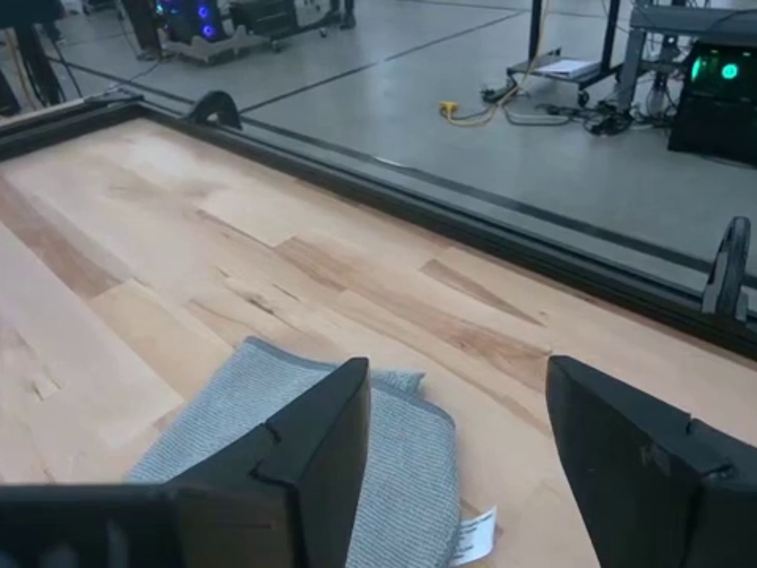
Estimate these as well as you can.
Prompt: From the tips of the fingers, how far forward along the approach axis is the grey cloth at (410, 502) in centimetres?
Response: Along where the gripper points, the separation between its tips and the grey cloth at (410, 502) is 8.3 cm.

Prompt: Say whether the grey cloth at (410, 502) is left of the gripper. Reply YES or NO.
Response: YES.

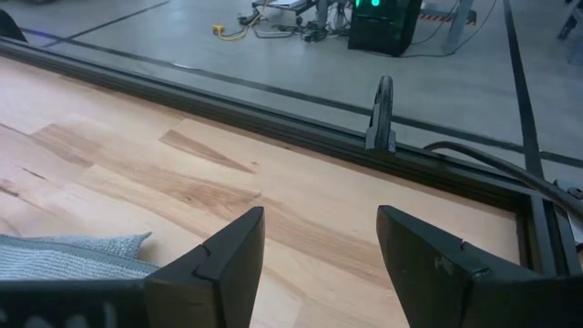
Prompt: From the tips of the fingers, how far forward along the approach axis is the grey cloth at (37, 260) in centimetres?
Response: Along where the gripper points, the separation between its tips and the grey cloth at (37, 260) is 4.4 cm.

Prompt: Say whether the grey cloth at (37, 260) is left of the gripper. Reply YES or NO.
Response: YES.

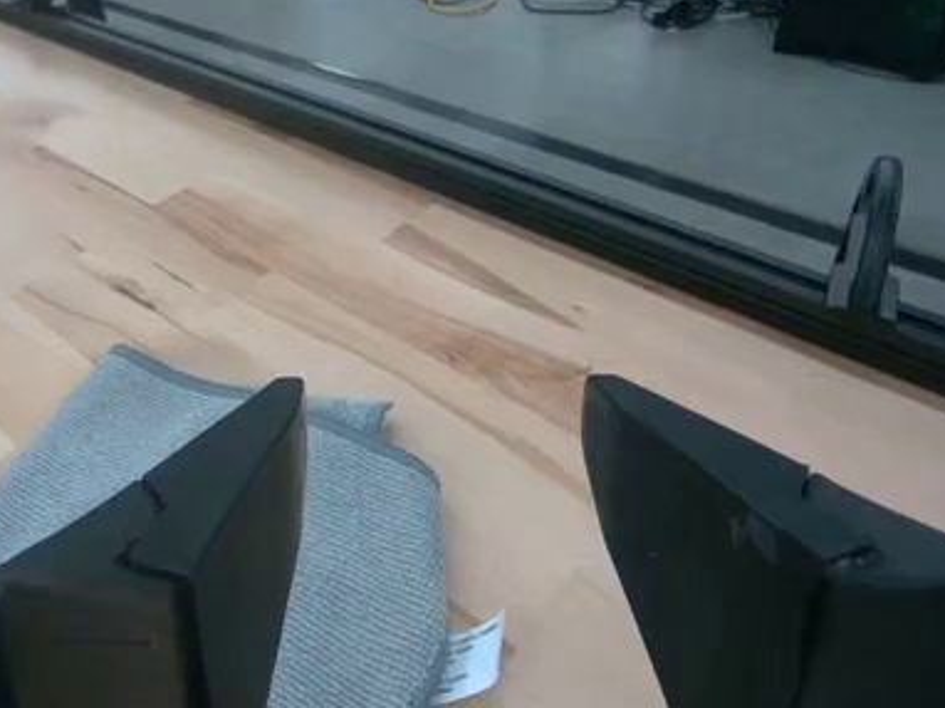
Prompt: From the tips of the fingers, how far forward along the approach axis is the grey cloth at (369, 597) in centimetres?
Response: Along where the gripper points, the separation between its tips and the grey cloth at (369, 597) is 8.5 cm.

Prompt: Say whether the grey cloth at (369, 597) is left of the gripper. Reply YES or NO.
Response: YES.

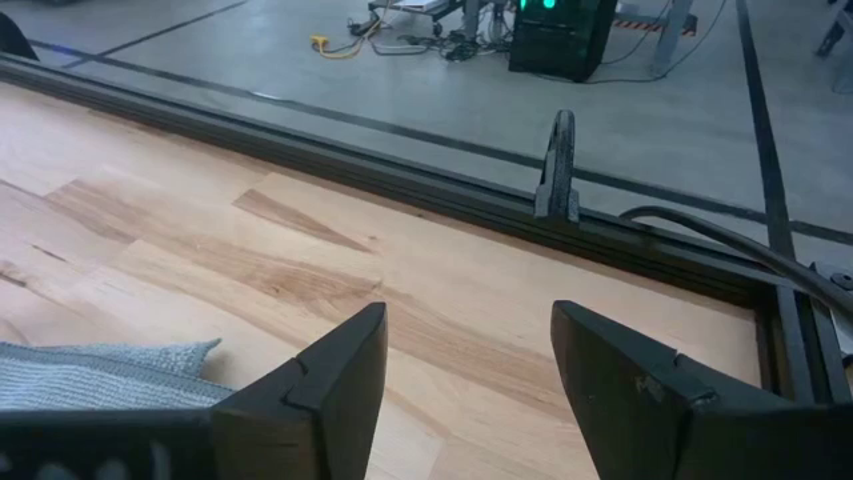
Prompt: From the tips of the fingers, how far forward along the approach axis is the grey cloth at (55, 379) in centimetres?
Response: Along where the gripper points, the separation between its tips and the grey cloth at (55, 379) is 4.4 cm.

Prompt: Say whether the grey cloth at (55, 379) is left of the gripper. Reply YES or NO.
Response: YES.

